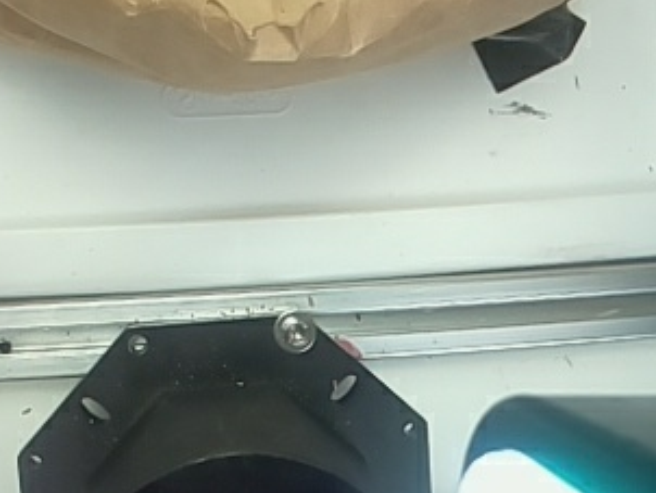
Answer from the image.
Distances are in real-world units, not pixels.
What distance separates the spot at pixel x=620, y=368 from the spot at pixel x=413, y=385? approx. 8.8 cm
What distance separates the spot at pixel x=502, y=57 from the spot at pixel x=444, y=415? approx. 14.6 cm
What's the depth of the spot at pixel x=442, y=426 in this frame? approx. 31.1 cm
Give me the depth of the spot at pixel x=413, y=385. approx. 30.8 cm
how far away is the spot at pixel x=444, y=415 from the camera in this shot approx. 31.1 cm
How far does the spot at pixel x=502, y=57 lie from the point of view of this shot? approx. 29.2 cm
